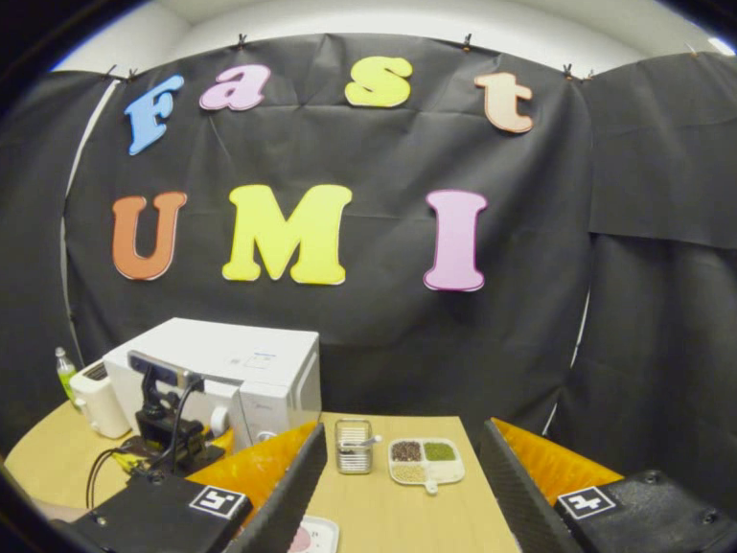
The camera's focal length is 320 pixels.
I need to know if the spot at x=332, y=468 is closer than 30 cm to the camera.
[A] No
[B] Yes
A
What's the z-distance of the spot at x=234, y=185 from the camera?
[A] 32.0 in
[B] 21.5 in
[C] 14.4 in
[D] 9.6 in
A
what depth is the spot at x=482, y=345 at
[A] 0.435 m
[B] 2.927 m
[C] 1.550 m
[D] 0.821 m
D
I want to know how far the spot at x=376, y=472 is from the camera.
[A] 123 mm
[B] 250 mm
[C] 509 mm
C
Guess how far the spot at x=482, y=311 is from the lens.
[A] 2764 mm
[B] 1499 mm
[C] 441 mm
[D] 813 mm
D
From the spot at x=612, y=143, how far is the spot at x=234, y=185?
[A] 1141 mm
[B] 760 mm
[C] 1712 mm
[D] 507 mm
A
